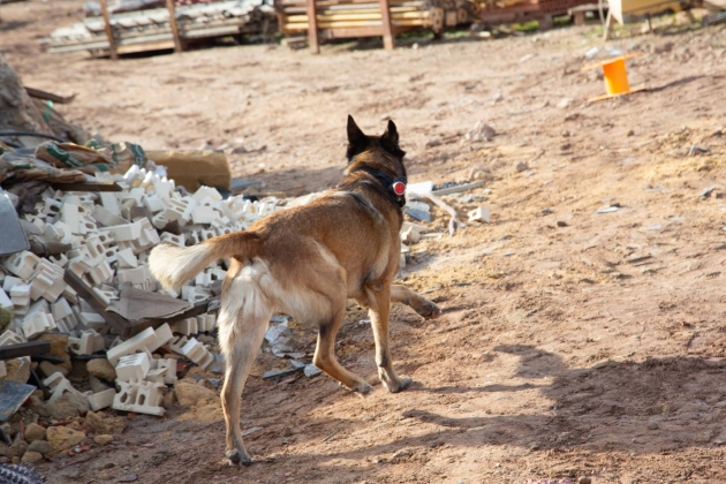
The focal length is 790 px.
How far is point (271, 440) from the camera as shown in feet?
16.1

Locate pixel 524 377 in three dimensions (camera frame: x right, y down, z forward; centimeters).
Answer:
(102, 85, 493)

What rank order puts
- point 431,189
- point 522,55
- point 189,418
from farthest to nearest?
point 522,55, point 431,189, point 189,418

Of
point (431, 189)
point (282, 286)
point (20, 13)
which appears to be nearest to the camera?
point (282, 286)

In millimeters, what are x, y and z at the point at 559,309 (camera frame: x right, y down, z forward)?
(1458, 500, 5816)

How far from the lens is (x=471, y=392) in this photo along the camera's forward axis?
493 cm

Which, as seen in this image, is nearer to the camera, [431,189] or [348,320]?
[348,320]

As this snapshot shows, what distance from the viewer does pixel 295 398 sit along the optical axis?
558cm

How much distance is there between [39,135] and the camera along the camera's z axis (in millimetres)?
8875

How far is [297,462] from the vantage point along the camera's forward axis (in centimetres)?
450

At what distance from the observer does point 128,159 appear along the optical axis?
30.9 feet

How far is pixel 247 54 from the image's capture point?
1994cm

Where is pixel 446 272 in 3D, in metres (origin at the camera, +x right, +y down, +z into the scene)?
(0.75, 0.27, 7.01)

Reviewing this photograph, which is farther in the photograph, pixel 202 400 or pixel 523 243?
pixel 523 243

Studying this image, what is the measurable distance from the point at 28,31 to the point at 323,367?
80.4ft

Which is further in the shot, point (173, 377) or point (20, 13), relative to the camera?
point (20, 13)

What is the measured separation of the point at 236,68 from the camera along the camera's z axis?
18.6 metres

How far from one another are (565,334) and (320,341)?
69.0 inches

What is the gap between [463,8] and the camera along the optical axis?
17491 millimetres

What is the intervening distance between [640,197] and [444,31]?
1128cm

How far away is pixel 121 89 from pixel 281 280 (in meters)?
15.4

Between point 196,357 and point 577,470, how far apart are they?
11.2 feet

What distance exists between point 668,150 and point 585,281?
140 inches
